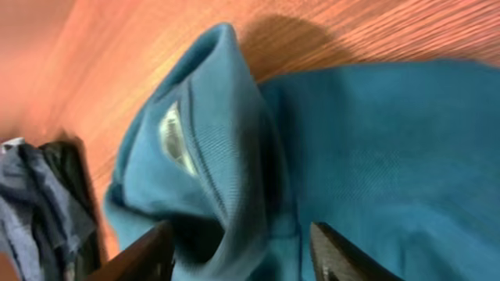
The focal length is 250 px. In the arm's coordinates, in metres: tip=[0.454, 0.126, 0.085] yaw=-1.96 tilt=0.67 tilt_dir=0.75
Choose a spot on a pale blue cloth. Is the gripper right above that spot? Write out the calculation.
Pale blue cloth: at (355, 147)
Where the gripper would land: (322, 178)
Offset right in the picture ≈ 0.018 m
Offset up in the picture ≈ 0.022 m
Picture right, in the arm's axes = (cos(yaw), sin(yaw)) = (cos(-1.96), sin(-1.96)) = (-0.379, -0.925)
Picture up, in the arm's axes = (-sin(yaw), cos(yaw)) = (0.925, -0.379)
Move = offset right × picture right + offset up × picture up = 0.018 × (-0.379, -0.925) + 0.022 × (0.925, -0.379) = (0.014, -0.025) m
Target = tip + move = (0.454, 0.126) + (0.014, -0.025) = (0.468, 0.101) m
Length of the move = √(0.014² + (-0.025)²) = 0.029 m
Lined up (within 0.02 m)? 0.029 ≥ 0.02, so no
